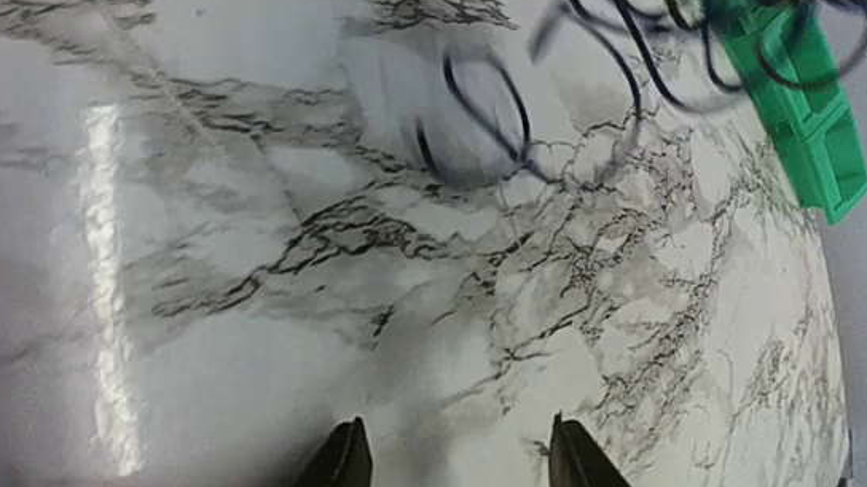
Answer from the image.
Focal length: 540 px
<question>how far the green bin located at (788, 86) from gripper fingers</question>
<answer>Around 44.1cm, I'd say.</answer>
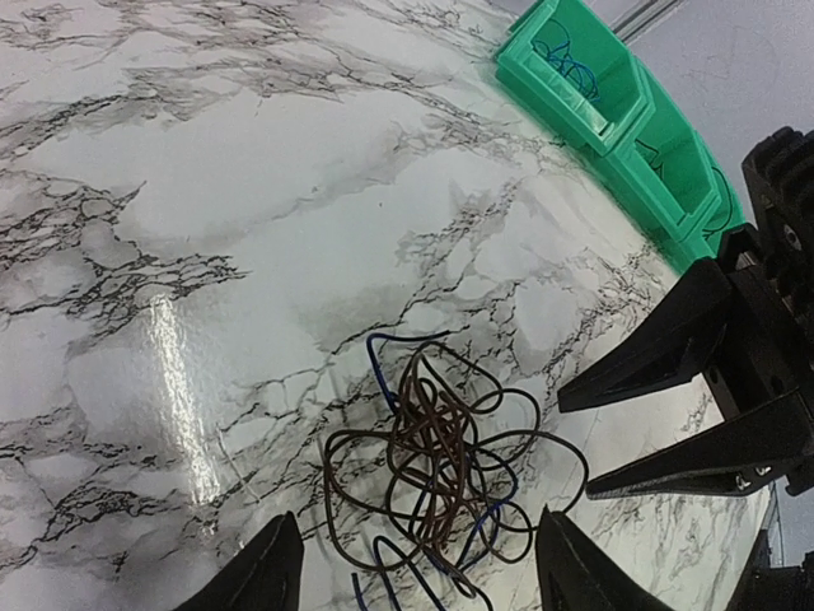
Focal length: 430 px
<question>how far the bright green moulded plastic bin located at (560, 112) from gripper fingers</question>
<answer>Around 32.6cm, I'd say.</answer>
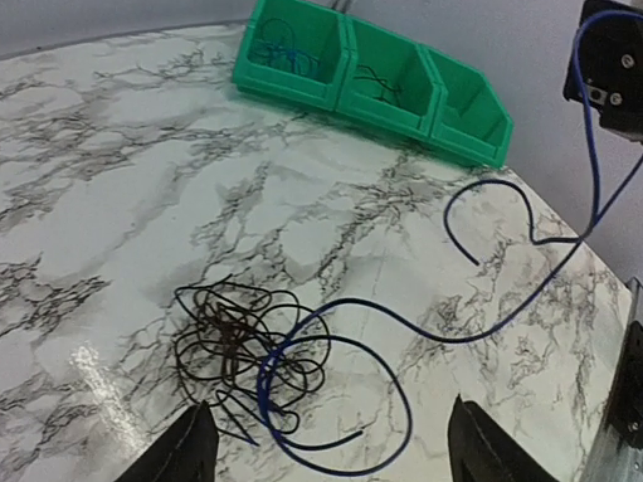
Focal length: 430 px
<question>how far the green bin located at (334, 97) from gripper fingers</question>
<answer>Around 41.1cm, I'd say.</answer>
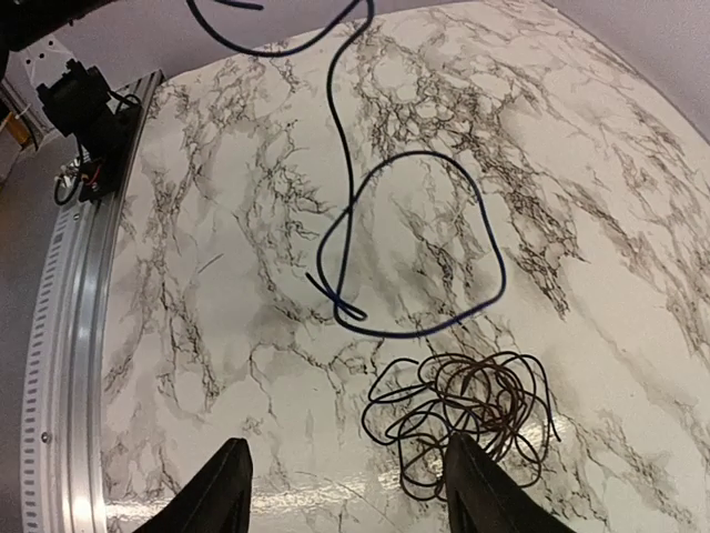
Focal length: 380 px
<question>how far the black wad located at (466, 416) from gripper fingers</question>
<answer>Around 16.1cm, I'd say.</answer>
